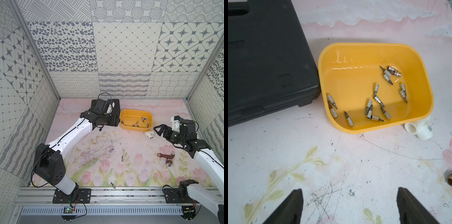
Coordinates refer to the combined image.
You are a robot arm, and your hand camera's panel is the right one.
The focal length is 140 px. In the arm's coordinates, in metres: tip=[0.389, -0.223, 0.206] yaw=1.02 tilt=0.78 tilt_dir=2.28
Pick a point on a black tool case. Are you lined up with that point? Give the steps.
Black tool case: pixel (230, 63)
Going straight down, the gripper lands at: (322, 173)
Error right in the picture ≈ -0.145 m
Error up in the picture ≈ 0.150 m
Picture right, in the arm's axes = (cos(yaw), sin(yaw)) = (cos(1.02), sin(1.02)) = (0.523, 0.852)
Picture up, in the arm's axes = (-sin(yaw), cos(yaw)) = (-0.852, 0.523)
Move = error right * picture right + error up * picture up = -0.145 * (0.523, 0.852) + 0.150 * (-0.852, 0.523) = (-0.204, -0.045) m
Target = tip + move = (0.389, -0.223) + (-0.204, -0.045) = (0.185, -0.268) m
Length of the move = sqrt((-0.204)^2 + (-0.045)^2) = 0.209 m
Lined up (within 0.02 m)? 0.209 >= 0.02, so no
